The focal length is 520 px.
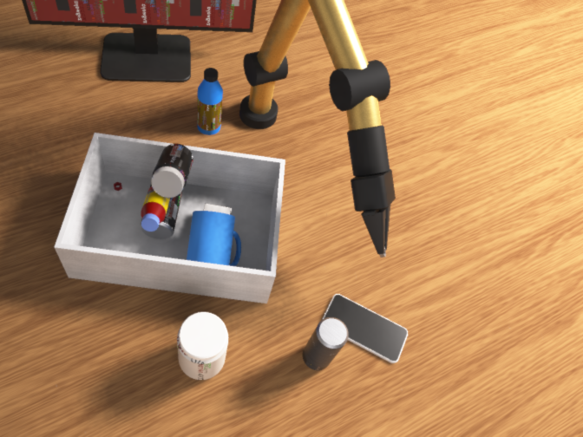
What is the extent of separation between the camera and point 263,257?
103.9 centimetres

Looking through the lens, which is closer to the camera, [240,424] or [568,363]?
[240,424]

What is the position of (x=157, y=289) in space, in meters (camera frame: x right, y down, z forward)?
(-0.256, 0.135, 0.969)

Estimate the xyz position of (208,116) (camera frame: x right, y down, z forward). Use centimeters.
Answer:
(-18.5, -22.7, 113.8)

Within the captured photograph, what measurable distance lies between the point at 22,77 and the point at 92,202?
42.9 cm

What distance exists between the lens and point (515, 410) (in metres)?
0.963

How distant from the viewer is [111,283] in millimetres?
959

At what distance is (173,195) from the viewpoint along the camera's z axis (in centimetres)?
92.9

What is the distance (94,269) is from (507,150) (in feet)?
3.307

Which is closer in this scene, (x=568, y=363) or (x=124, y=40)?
(x=568, y=363)

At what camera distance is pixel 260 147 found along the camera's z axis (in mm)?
1194

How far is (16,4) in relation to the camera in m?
1.321

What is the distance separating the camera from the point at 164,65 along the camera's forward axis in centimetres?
127.3

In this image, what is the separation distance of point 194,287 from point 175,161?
235 mm

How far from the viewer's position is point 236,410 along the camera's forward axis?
2.881 feet

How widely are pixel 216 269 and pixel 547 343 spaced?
0.670 metres
